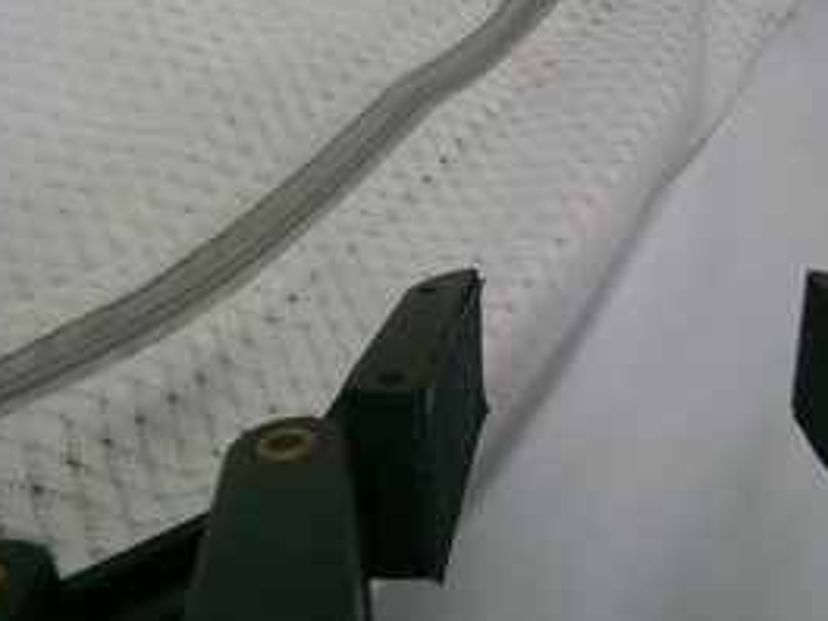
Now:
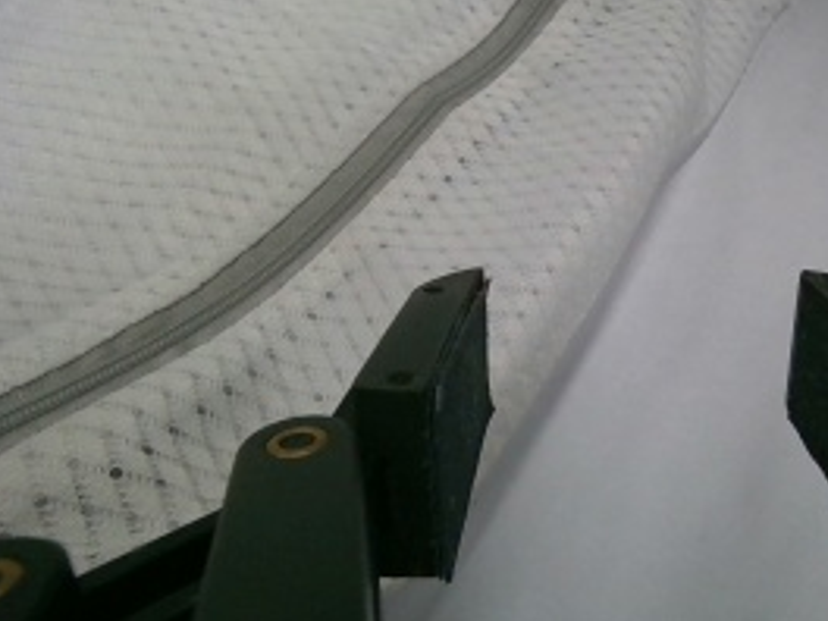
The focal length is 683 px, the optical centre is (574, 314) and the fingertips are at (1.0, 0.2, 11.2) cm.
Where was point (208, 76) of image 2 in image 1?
[177, 55]
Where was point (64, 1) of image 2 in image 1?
out of view
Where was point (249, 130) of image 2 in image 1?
[217, 115]
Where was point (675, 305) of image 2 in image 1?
[661, 324]
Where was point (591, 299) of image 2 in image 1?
[574, 313]
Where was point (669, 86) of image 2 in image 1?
[667, 92]
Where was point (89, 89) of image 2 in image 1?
[46, 61]
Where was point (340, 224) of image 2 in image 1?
[309, 221]
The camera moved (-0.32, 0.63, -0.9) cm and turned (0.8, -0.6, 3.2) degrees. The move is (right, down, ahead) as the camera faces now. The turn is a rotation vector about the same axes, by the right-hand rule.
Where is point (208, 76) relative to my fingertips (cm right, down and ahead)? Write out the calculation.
In image 1: (177, 55)
Lens distortion: small
Without the rotation = (177, 55) rotated by (-0.8, 0.6, -3.2) degrees = (175, 89)
Shift in x = 175 − 208 = -33 px
Pixels from centre = 175 − 574 = -399 px
Depth = (focal length × move right − pixels from centre × move ahead) / shift = (683 × (-0.32) − (-399) × (-0.9)) / (-33) = (-218.56 − 359.1) / (-33) = -577.66 / (-33) = 17.5 cm
Right of the camera = (x − centre x) × depth / focal length = (208 − 574) × 17.5 / 683 = -9.4 cm
Down from the camera = (y − centre y) × depth / focal length = (76 − 314) × 17.5 / 683 = -6.1 cm
Offset = (right, down, depth) − fingertips = (-9.4, -6.1, 17.5) − (1.0, 0.2, 11.2) = (-10.4, -6.3, 6.3) cm
Between the fingers? no
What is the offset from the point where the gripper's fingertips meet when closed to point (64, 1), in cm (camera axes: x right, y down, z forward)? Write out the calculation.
In image 1: out of view, so can't triangulate
Depth ≈ 17.5 cm
Right of the camera ≈ -13.2 cm
Down from the camera ≈ -8.1 cm
Offset = (right, down, depth) − fingertips = (-13.2, -8.1, 17.5) − (1.0, 0.2, 11.2) = (-14.2, -8.3, 6.3) cm
Between the fingers? no
